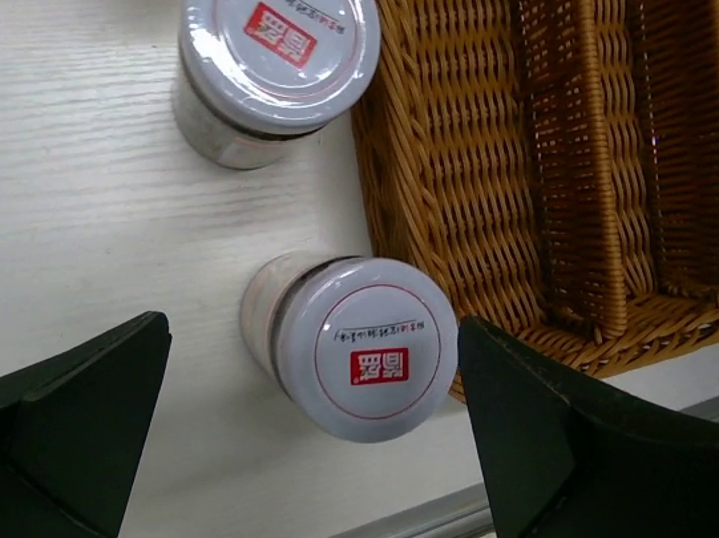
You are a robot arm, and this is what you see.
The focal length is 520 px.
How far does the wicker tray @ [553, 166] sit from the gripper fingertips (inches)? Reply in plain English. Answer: From the fingertips, the distance to the wicker tray @ [553, 166] comes to 7.4 inches.
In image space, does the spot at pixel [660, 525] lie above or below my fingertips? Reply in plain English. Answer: In the frame, the spot at pixel [660, 525] is below the fingertips.
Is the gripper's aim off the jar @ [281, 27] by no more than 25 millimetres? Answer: no
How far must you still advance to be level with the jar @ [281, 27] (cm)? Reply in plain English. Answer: The axial distance from the jaws to the jar @ [281, 27] is 7.1 centimetres.
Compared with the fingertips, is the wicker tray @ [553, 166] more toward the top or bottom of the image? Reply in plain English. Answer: The wicker tray @ [553, 166] is nearer the top of the image than the fingertips.
